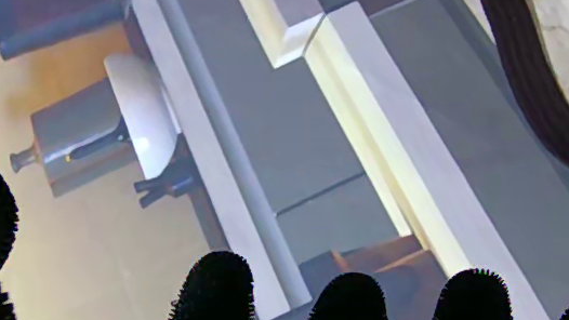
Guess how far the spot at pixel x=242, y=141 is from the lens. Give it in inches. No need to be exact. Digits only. 21
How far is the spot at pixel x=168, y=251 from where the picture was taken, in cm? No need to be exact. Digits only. 50
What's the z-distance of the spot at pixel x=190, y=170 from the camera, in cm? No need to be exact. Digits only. 53
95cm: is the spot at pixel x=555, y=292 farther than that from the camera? No.
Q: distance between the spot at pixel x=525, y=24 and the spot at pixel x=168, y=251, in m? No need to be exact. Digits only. 0.33
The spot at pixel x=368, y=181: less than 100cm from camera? Yes.
